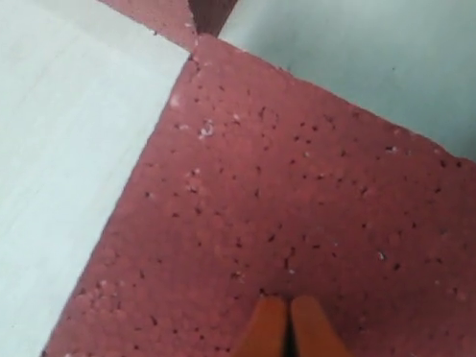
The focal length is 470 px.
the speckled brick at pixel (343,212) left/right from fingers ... right: 1.4 centimeters
